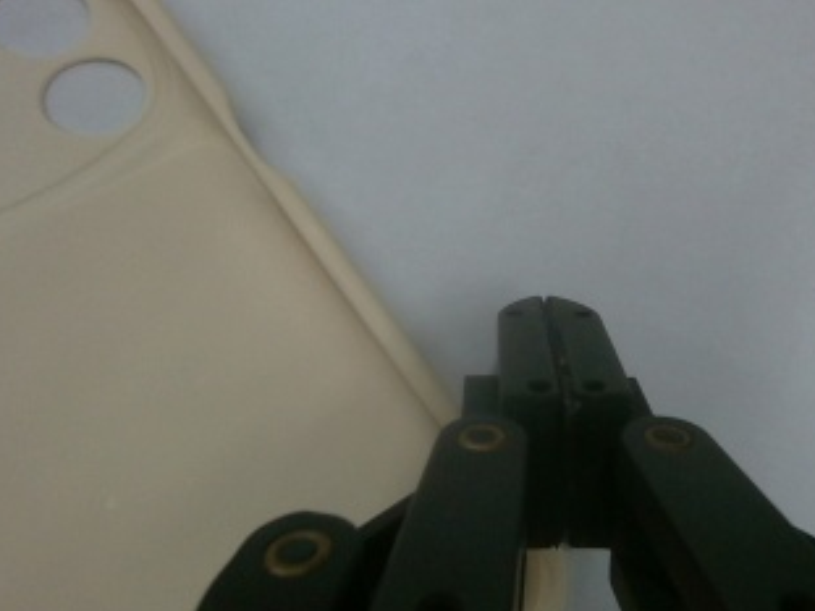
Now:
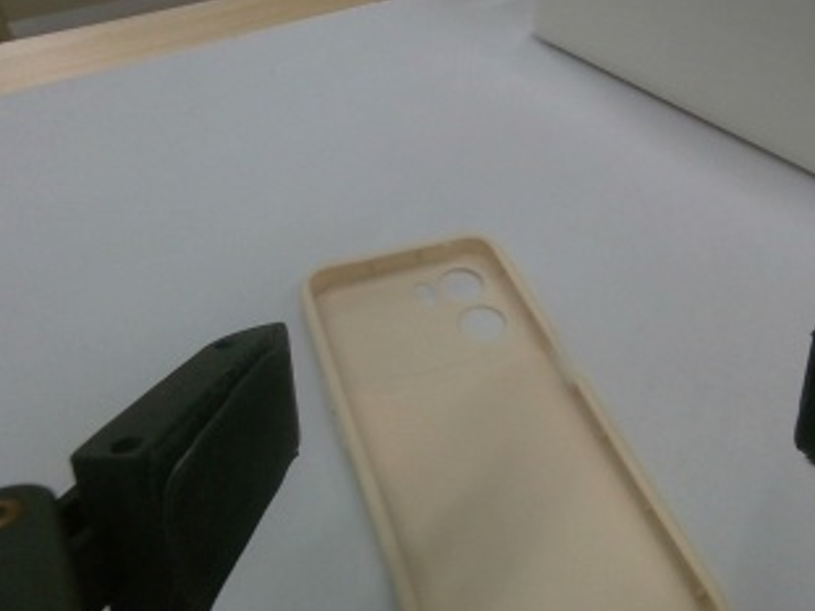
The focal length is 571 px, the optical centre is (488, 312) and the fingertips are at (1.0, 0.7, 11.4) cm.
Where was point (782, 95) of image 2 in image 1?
out of view
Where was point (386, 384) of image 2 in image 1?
out of view
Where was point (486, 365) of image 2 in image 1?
[107, 181]
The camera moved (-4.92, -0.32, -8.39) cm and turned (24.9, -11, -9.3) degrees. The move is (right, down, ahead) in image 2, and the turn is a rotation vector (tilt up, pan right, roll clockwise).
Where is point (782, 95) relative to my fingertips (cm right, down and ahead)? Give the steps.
Same point in image 1: out of view, so can't triangulate
Depth by eye: about 30.0 cm
Right of the camera: about 15.6 cm
Down from the camera: about -11.5 cm
From the fingertips = (right, down, depth) - fingertips = (15.6, -11.5, 30.0) - (1.0, 0.7, 11.4) = (14.6, -12.2, 18.6) cm
If I closed now, would that point be between the fingertips? no
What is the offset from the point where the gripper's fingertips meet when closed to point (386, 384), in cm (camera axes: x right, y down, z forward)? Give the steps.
Same point in image 1: out of view, so can't triangulate
Depth by eye: about 19.7 cm
Right of the camera = (x - centre x) * depth / focal length = (386 - 488) * 19.7 / 571 = -3.5 cm
Down from the camera = (y - centre y) * depth / focal length = (384 - 312) * 19.7 / 571 = 2.5 cm
From the fingertips = (right, down, depth) - fingertips = (-3.5, 2.5, 19.7) - (1.0, 0.7, 11.4) = (-4.5, 1.8, 8.3) cm
If I closed now, would that point be between the fingertips? no
